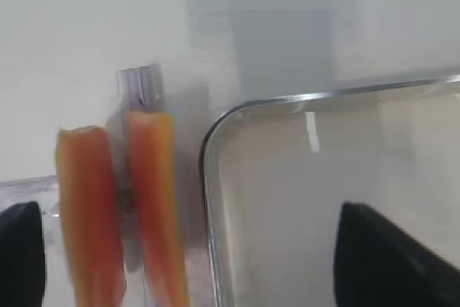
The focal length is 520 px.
lens-to-white tray located at <378, 189> distance: 273 mm
